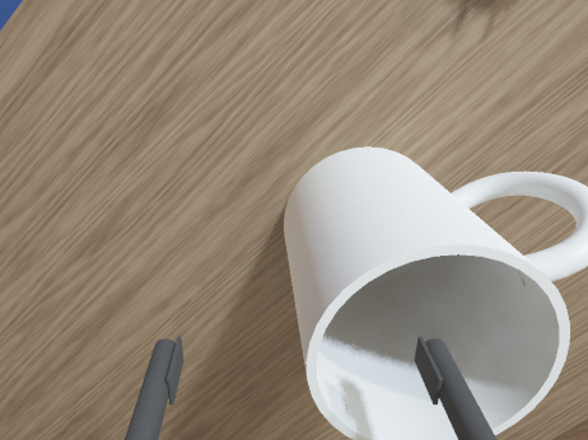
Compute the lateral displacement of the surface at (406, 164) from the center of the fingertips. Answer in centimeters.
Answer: Right: 5 cm.
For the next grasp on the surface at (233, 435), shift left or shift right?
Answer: Left.
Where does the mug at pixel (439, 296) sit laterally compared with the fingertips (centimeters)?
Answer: Right: 7 cm.
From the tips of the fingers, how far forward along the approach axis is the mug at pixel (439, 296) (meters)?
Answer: About 0.07 m.
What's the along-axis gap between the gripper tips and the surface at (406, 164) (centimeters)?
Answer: About 8 cm.
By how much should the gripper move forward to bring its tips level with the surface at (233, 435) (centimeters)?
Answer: About 10 cm.
